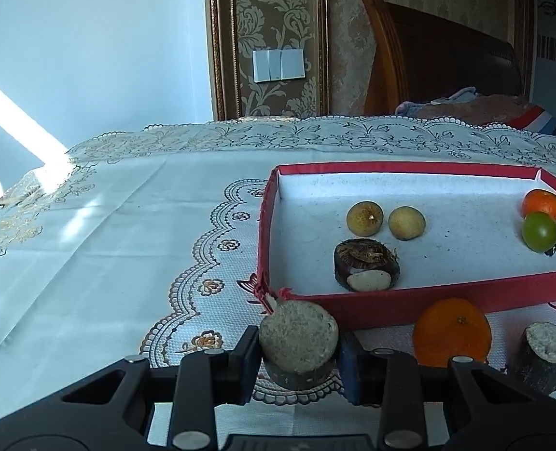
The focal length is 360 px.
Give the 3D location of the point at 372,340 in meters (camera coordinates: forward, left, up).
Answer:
(0.188, -0.052, -0.064)

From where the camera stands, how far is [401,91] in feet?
3.82

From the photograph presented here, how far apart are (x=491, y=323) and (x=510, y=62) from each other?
264.8cm

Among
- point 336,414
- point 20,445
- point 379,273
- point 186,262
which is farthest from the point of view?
point 186,262

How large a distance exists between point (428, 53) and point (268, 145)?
113.7cm

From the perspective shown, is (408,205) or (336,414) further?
(408,205)

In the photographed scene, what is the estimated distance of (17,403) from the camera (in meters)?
0.15

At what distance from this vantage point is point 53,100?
0.69m

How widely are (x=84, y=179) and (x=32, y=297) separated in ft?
0.89

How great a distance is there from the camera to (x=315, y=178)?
1.131 feet

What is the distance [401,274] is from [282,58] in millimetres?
860

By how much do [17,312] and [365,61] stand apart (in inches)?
51.41

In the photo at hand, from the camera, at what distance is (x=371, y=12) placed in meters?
1.10

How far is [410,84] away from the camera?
1197mm

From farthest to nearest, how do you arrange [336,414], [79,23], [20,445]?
[79,23]
[336,414]
[20,445]

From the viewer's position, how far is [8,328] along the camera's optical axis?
0.20m

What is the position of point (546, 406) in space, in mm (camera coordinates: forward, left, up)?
(55, -58, -39)

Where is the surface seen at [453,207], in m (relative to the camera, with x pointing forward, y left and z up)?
(0.323, -0.170, 0.019)

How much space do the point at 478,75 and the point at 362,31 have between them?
90.0 centimetres

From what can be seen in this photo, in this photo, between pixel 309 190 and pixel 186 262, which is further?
pixel 309 190

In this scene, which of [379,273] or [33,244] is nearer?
[379,273]

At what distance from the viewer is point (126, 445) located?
0.05 metres

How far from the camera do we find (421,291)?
17.4 centimetres
